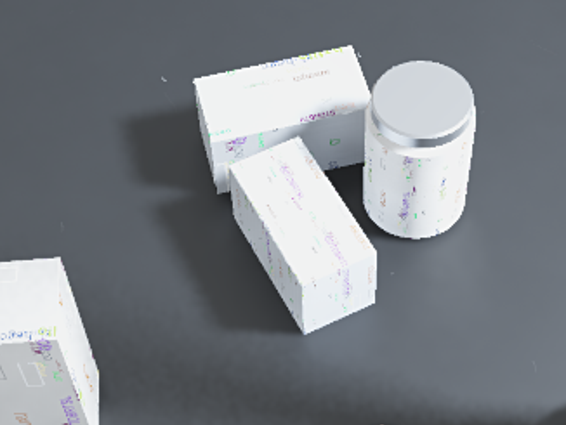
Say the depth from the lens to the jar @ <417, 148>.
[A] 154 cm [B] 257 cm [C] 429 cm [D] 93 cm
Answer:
D
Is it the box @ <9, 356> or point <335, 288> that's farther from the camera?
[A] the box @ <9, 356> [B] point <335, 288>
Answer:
B
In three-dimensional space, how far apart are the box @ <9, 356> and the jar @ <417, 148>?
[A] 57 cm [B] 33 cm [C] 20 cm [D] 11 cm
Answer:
B
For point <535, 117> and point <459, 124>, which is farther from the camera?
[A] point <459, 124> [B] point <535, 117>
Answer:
B
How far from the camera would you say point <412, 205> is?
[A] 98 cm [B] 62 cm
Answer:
A
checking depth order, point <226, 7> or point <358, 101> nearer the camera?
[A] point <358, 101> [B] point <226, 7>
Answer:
A
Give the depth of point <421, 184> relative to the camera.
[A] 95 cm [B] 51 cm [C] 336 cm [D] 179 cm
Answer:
A
